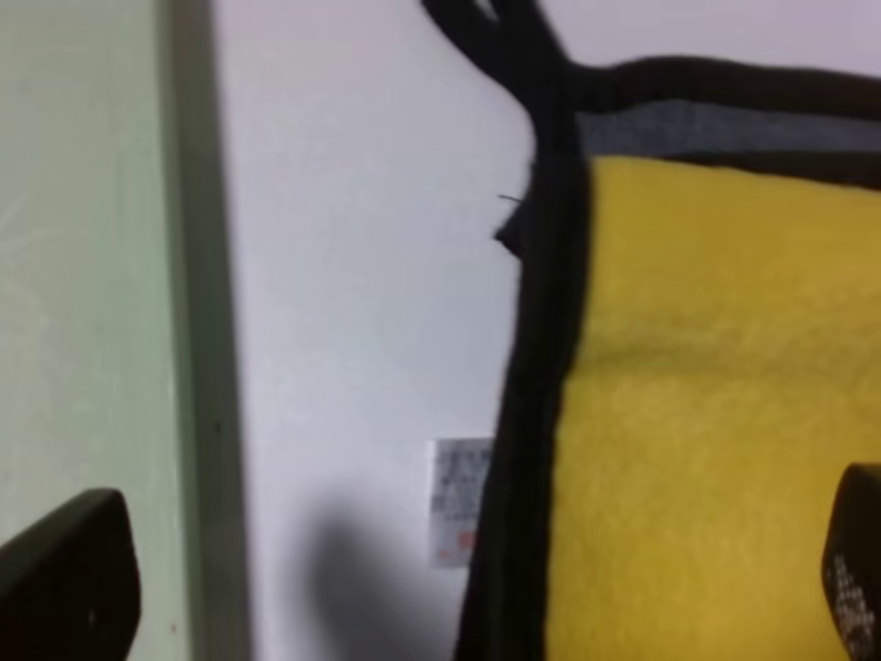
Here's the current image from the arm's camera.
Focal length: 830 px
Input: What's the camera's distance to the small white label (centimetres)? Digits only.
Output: 17.5
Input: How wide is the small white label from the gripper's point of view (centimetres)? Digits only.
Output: 1.0
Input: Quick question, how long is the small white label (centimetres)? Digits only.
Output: 2.6
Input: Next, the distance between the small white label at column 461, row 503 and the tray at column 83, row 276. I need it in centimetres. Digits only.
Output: 9.9
